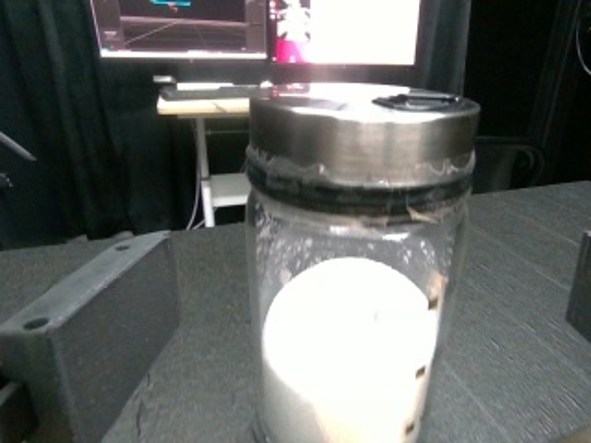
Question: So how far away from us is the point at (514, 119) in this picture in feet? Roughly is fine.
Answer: 4 feet

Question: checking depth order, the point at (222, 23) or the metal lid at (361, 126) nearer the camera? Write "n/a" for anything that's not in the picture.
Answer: the metal lid at (361, 126)

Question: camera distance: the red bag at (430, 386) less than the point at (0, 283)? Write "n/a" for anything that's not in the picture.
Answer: n/a

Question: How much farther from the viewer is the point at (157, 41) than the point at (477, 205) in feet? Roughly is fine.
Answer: 5 feet

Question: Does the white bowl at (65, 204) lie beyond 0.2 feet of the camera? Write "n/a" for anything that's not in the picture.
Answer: n/a

